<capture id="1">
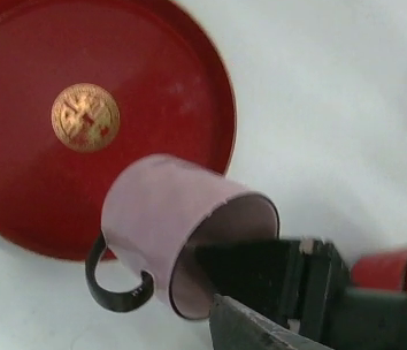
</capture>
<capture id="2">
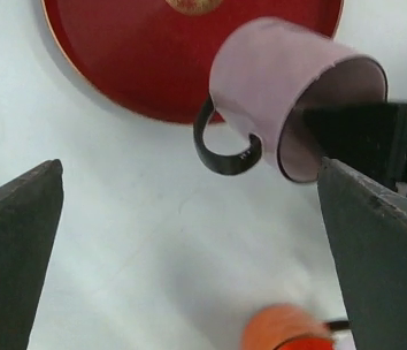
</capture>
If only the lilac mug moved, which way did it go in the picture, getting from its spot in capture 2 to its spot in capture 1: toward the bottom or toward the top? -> Toward the bottom.
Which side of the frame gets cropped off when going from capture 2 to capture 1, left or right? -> Left.
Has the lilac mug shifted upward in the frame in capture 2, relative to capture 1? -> Yes.
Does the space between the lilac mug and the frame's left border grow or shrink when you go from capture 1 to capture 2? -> Grow.
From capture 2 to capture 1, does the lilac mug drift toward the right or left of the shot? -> Left.
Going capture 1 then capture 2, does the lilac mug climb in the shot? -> Yes.
